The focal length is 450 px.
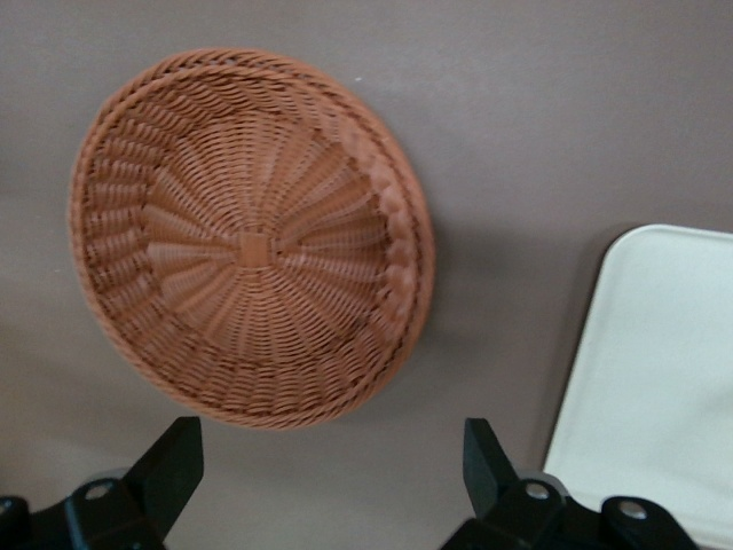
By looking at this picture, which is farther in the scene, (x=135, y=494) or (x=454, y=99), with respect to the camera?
(x=454, y=99)

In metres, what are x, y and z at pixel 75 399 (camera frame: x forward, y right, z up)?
(0.474, -0.317, -0.127)

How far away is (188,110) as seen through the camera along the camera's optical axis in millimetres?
336

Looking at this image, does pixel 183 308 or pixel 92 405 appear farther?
pixel 92 405

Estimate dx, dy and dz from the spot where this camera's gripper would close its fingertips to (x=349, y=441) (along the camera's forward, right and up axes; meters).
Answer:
(0.266, -0.007, -0.103)

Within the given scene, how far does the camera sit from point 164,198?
1.233 ft

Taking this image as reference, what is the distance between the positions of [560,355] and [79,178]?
0.408 m

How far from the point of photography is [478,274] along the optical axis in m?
0.363

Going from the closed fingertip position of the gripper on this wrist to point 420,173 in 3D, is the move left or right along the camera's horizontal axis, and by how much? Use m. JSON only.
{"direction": "right", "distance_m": 0.052}

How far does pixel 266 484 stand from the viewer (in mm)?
461

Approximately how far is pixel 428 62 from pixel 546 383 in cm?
27.6

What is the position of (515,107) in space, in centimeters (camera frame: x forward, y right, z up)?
(32.4, 10.7, 12.7)

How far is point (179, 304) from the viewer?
1.321 feet

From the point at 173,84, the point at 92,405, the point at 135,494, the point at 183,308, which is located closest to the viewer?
the point at 135,494

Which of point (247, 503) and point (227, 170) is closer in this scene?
point (227, 170)

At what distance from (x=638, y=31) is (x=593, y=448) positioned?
1.075 feet

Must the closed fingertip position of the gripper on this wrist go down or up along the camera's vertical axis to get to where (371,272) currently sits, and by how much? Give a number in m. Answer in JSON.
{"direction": "up", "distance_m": 0.060}

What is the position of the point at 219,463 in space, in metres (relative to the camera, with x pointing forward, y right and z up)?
(0.465, -0.158, -0.192)

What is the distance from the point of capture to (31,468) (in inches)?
20.22

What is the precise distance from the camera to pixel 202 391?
1.270 feet

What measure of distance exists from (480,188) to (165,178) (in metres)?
0.259

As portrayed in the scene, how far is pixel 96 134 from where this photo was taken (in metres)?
0.322

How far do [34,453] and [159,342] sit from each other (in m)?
0.267

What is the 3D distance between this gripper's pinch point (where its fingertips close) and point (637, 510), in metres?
0.098

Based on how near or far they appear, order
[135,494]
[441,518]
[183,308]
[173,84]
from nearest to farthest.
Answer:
[135,494], [173,84], [183,308], [441,518]

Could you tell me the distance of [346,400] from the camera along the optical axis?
13.92 inches

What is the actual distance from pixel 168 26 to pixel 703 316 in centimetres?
47.7
